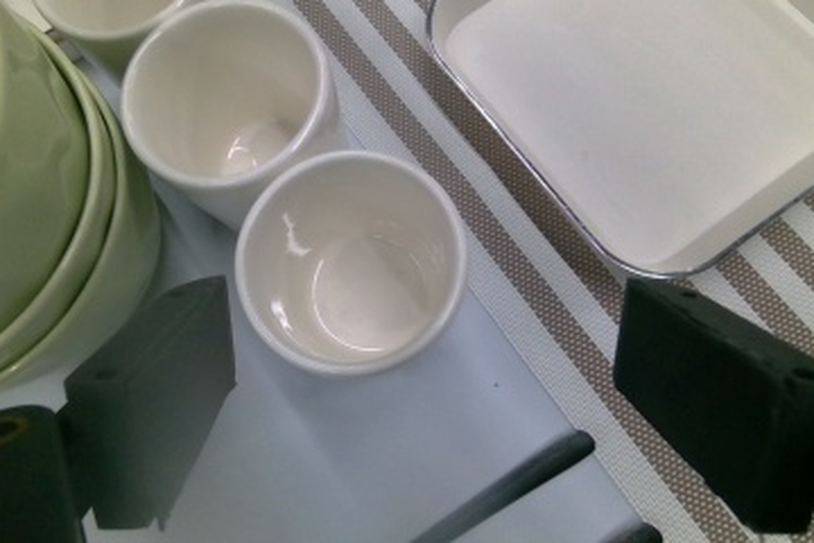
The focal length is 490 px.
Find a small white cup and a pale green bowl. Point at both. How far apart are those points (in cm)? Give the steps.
Small white cup: pixel (229, 100), depth ≈ 18.8 cm
Pale green bowl: pixel (1, 175), depth ≈ 10.4 cm
Difference across the image ≈ 5.1 cm
Depth difference = 18.8 - 10.4 = 8.4 cm
Distance = √(difference across the image² + depth difference²) = √(5.1² + 8.4²) = 9.8 cm
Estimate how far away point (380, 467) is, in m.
0.185
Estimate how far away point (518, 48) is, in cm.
21.4
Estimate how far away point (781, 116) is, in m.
0.199
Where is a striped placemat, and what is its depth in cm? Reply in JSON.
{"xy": [543, 286], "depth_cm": 19.4}
